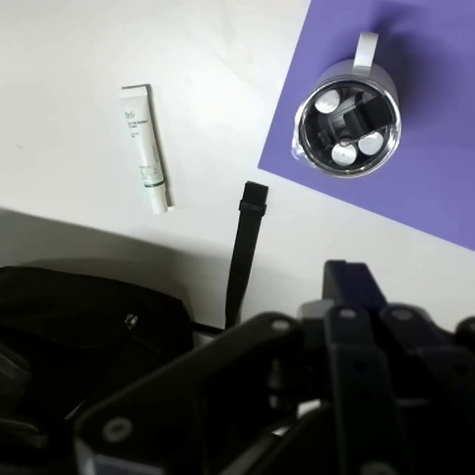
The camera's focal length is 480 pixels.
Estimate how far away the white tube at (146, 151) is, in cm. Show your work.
Actual size ≈ 14.4 cm
Edges: (134, 85), (158, 213)
Apparent size = √((158 - 134)² + (213 - 85)²) = 130 px
Distance = focal length · actual size / apparent size = 480 · 14.4 / 130 = 53.2 cm
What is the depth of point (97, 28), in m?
0.50
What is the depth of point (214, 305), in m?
0.64
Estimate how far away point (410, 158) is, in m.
0.49
